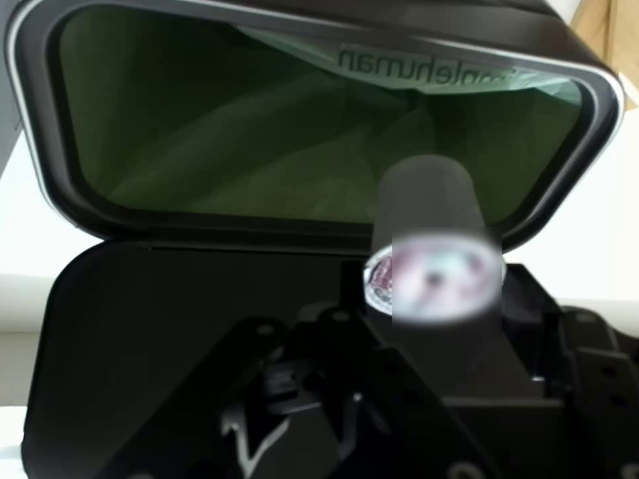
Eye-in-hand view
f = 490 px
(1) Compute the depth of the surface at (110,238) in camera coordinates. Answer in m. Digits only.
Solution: 0.224
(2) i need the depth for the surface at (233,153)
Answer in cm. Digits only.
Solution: 25.7
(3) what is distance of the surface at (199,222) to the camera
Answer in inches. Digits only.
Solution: 9.2
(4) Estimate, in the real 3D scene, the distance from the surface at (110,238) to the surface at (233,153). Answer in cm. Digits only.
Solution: 7.4
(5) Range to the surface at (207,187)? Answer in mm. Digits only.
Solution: 244
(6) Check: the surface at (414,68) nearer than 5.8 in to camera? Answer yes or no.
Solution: no
